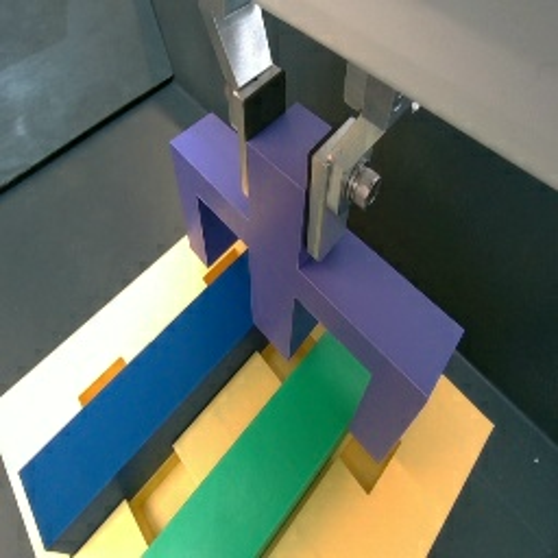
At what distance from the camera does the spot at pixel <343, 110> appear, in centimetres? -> about 28.8 cm
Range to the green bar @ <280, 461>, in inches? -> about 7.0 in
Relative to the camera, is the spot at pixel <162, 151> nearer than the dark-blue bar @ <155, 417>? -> no
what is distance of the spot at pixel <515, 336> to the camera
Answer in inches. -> about 9.9 in
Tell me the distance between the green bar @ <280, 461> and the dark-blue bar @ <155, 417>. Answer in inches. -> about 2.8 in
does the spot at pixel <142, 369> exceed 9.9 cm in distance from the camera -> yes
